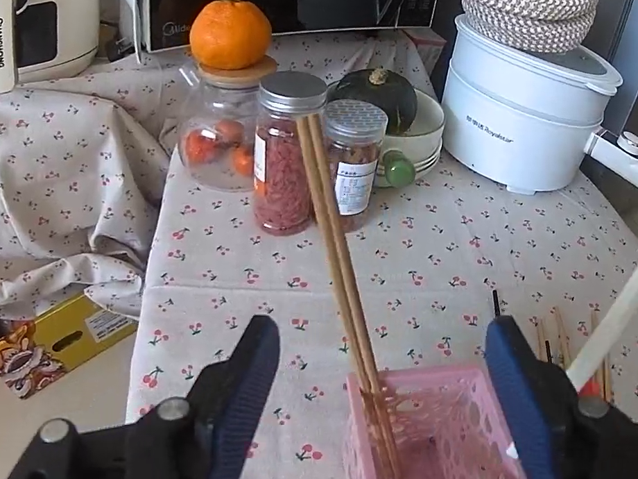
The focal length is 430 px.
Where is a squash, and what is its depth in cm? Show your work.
Pixel: (385, 89)
Opposite edges: (346, 75), (415, 117)
Size in pixels = √((415 - 346)² + (117 - 75)²) = 81 px
Actual size ≈ 9.3 cm
Distance from the camera = focal length × actual size / size in pixels = 430 × 9.3 / 81 = 49.4 cm
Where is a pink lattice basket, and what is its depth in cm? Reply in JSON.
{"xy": [447, 418], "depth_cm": 24.4}
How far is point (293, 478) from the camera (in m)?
0.235
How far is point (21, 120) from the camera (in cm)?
35.4
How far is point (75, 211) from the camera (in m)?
0.457
